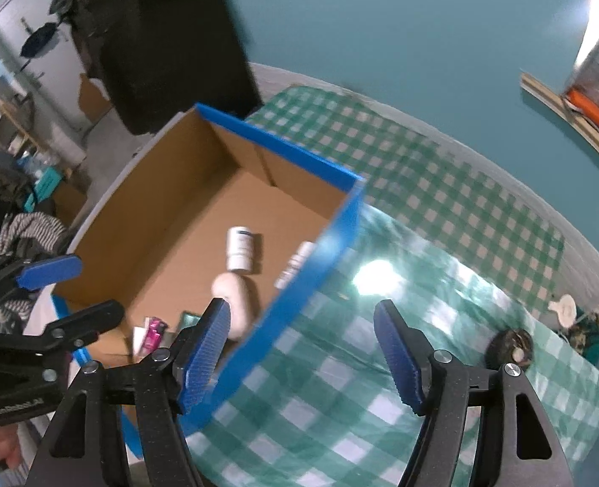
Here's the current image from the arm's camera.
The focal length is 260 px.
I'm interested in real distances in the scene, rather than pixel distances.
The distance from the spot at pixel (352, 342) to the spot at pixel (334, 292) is six centimetres.
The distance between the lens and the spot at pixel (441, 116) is sixty centimetres.
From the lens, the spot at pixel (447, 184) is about sixty-four centimetres away.
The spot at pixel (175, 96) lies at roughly eighty centimetres from the camera.
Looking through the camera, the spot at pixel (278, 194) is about thirty-two centimetres away.
